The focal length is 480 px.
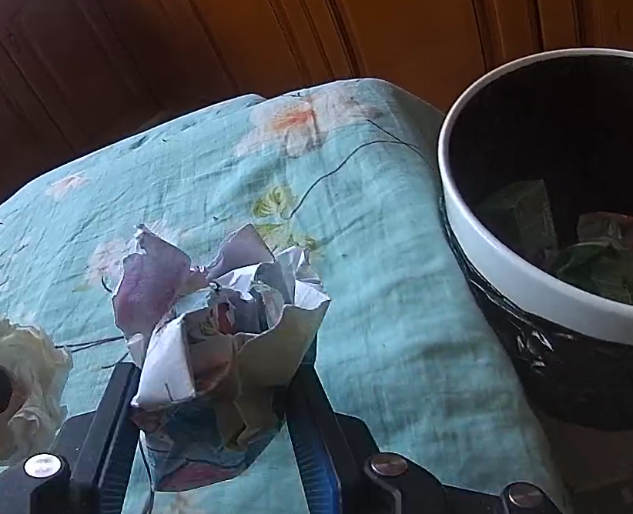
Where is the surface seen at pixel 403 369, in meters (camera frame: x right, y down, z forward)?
(0.034, 0.042, 0.176)

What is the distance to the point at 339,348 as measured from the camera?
0.194 m

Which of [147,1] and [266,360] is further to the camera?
[147,1]

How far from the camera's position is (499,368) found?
0.531 feet

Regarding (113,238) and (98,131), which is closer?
(113,238)

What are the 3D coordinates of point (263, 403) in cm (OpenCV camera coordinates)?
(-1.1, 3.2, 10.0)

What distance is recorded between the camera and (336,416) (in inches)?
3.57

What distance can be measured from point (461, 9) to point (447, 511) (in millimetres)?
742

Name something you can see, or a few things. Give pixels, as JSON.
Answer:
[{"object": "trash bin", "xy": [470, 201]}]

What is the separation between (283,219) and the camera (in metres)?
0.267

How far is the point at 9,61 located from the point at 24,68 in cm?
5.5

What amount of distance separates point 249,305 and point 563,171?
260 millimetres

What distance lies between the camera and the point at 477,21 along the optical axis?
644 mm

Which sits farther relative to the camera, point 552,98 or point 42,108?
point 42,108

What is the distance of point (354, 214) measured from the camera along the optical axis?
250mm

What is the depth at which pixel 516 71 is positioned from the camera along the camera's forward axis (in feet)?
0.865

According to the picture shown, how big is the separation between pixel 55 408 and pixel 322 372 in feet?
0.360

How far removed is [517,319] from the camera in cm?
16.8
